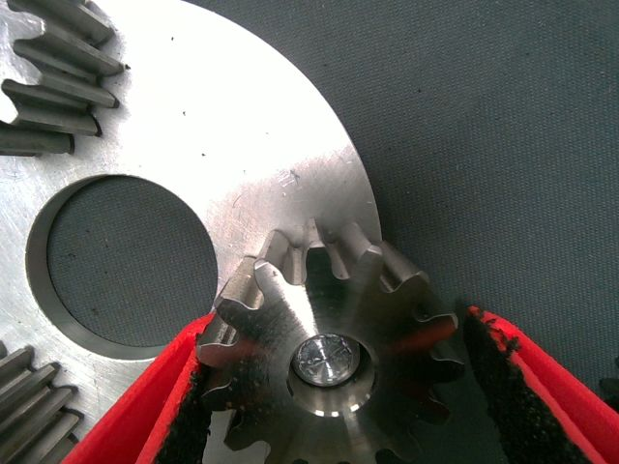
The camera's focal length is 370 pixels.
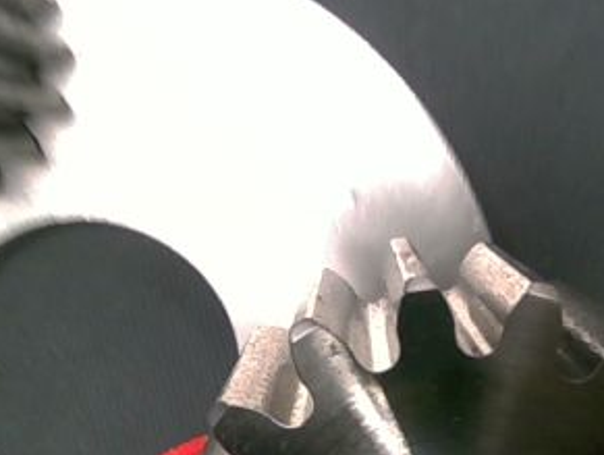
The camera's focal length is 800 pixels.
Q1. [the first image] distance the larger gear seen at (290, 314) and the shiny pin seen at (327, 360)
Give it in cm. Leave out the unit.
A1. 1.3

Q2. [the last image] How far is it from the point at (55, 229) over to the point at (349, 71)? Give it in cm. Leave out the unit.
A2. 5.4

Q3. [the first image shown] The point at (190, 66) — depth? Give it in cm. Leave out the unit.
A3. 8.9

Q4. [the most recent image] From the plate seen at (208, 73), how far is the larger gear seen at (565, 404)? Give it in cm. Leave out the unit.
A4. 8.0

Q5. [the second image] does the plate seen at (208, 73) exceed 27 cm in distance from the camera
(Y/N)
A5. N

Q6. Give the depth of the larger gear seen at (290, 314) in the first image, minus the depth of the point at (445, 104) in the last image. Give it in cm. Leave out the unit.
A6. -5.9

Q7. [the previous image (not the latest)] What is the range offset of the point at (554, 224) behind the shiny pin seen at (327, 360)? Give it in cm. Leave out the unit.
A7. 3.1

